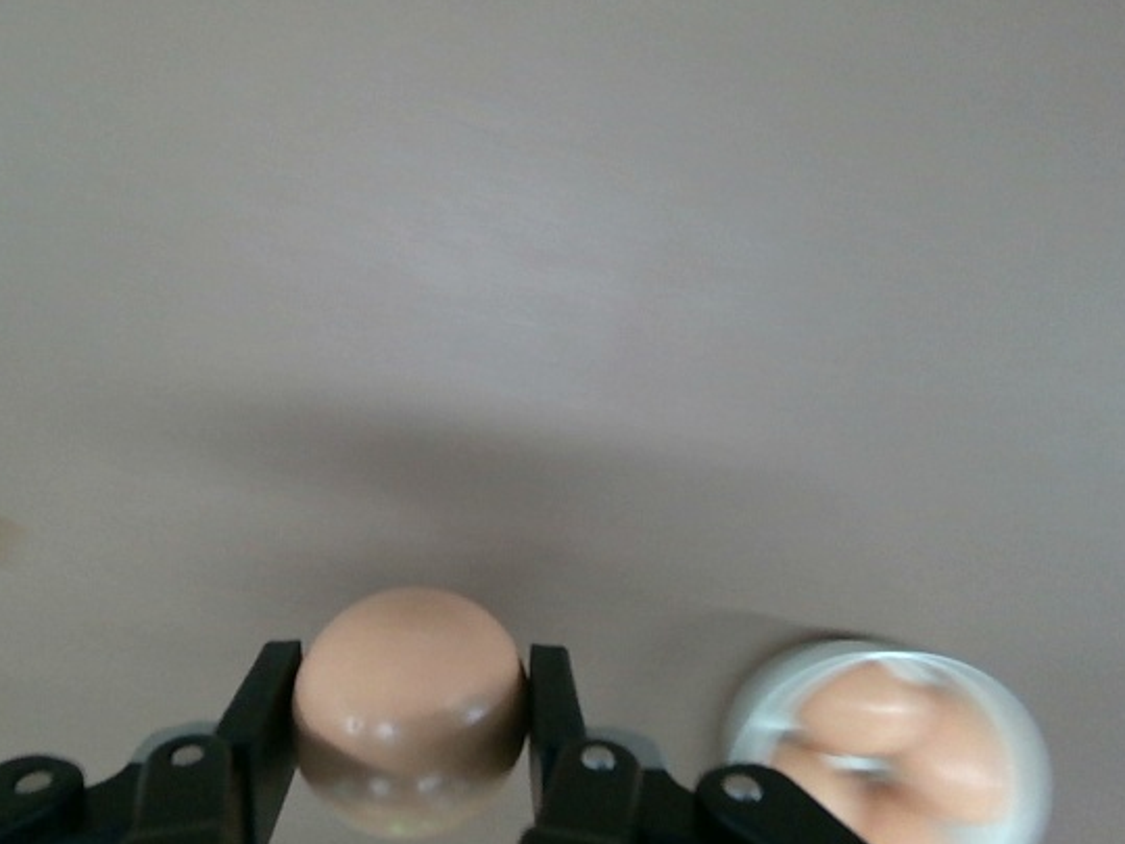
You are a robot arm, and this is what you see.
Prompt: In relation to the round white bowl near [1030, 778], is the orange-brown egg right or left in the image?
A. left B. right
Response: A

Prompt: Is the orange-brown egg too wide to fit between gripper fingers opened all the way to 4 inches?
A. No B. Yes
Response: A

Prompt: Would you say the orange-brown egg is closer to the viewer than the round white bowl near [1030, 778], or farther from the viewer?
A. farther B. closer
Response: B

